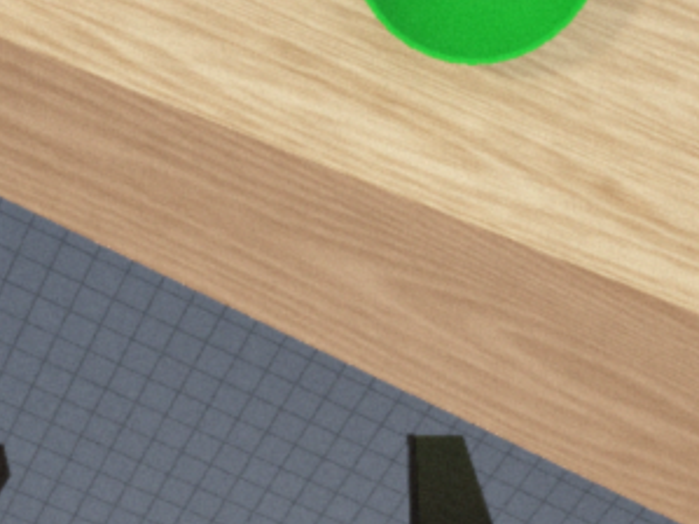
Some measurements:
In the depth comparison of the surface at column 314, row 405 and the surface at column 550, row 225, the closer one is the surface at column 550, row 225.
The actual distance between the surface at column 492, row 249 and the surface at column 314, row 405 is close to 110 centimetres.
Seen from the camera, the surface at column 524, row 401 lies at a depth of 48 centimetres.
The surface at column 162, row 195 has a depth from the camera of 43 centimetres.
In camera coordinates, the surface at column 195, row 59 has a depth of 39 centimetres.
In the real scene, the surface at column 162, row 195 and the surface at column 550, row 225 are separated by 21 centimetres, point to point.
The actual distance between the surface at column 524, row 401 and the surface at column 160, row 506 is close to 129 centimetres.
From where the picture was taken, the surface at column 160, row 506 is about 162 centimetres away.
